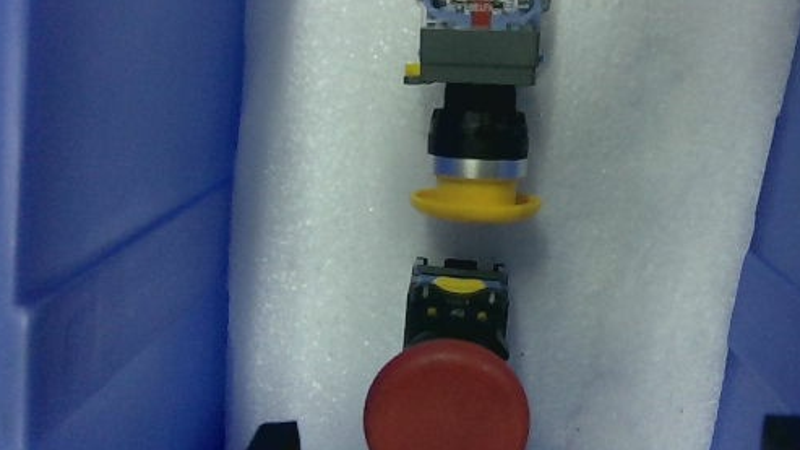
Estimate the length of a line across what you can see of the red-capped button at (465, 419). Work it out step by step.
True size ≈ 3.7 cm
Endpoints: (364, 419), (528, 419)
Size in the image = 528 − 364 = 164 px
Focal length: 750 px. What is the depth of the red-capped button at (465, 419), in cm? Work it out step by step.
Distance from the camera = focal length × true size ÷ size in the image = 750 × 3.7 ÷ 164 = 16.9 cm
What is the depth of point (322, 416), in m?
0.252
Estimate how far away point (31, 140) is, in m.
0.136
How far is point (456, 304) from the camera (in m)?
0.205
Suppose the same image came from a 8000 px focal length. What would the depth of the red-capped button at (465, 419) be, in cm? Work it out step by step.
Distance from the camera = focal length × true size ÷ size in the image = 8000 × 3.7 ÷ 164 = 180.5 cm
